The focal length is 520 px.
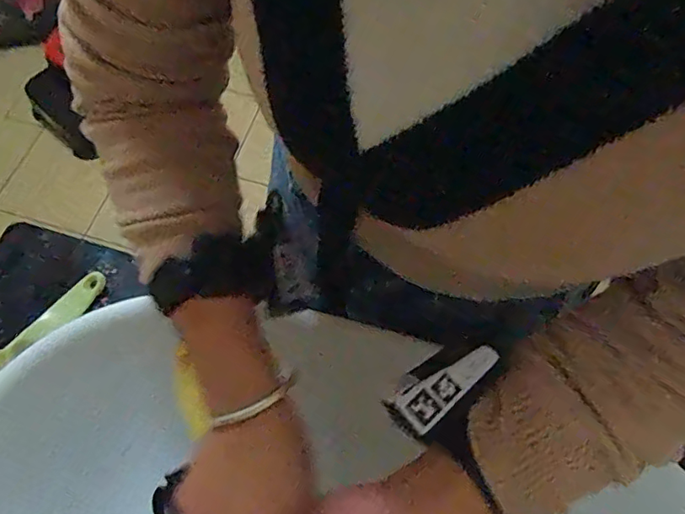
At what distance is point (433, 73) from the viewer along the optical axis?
0.17 metres

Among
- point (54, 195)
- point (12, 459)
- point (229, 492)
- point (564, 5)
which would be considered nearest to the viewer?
point (564, 5)

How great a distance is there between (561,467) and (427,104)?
7.94 inches

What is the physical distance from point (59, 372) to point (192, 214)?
21.8cm

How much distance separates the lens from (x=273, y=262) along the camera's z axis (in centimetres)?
33.3

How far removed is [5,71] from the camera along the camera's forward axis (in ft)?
4.99

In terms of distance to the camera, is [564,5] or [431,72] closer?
[564,5]

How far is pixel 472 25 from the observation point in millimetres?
160

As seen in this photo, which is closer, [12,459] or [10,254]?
[12,459]

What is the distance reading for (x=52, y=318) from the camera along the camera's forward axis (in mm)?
446

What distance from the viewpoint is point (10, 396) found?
381mm

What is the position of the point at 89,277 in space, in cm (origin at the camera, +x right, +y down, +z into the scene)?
(-23.8, 2.0, 46.4)

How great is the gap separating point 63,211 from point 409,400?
143.6 cm

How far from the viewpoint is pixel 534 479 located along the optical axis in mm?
275

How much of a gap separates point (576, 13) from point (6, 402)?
1.440ft

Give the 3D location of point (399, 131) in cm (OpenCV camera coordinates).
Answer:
(2.0, -4.5, 19.1)

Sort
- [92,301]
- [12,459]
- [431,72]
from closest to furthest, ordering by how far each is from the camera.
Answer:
[431,72] < [12,459] < [92,301]

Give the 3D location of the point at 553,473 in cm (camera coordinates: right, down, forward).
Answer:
(10.6, 11.1, 27.4)

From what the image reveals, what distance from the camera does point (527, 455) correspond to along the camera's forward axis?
0.28 meters

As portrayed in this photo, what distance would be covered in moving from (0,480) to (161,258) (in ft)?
0.83

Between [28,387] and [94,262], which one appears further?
[94,262]

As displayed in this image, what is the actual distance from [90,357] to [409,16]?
0.37 m

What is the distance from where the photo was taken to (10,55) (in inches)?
61.40
